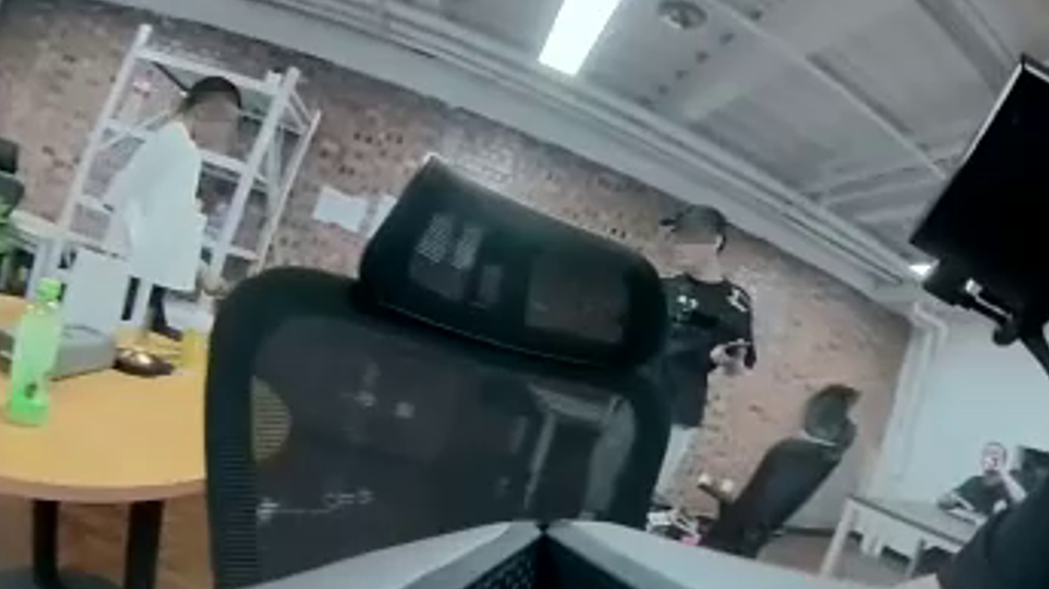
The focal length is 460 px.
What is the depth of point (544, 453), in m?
0.47
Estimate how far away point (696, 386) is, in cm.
170.4
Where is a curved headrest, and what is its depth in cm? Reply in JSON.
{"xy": [461, 257], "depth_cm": 40.9}
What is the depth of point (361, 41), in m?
2.67
